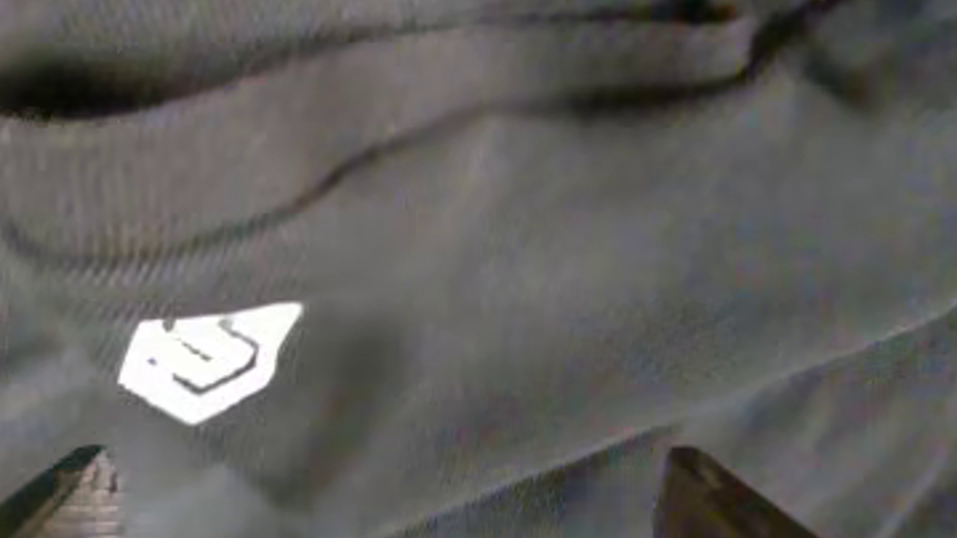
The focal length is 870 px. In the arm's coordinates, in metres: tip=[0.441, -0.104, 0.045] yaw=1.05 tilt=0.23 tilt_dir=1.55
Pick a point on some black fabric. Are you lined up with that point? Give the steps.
Black fabric: pixel (825, 233)
Spot straight below the gripper: (326, 277)
Error right in the picture: about 0.094 m
Error up in the picture: about 0.002 m
Picture right, in the arm's axes = (cos(yaw), sin(yaw)) = (cos(1.05), sin(1.05)) = (0.498, 0.867)
Picture up, in the arm's axes = (-sin(yaw), cos(yaw)) = (-0.867, 0.498)
Move = error right * picture right + error up * picture up = 0.094 * (0.498, 0.867) + 0.002 * (-0.867, 0.498) = (0.045, 0.082) m
New position = tip + move = (0.441, -0.104) + (0.045, 0.082) = (0.486, -0.022) m
Distance to move = sqrt(0.045^2 + 0.082^2) = 0.094 m
Lined up (within 0.02 m)? 0.094 >= 0.02, so no
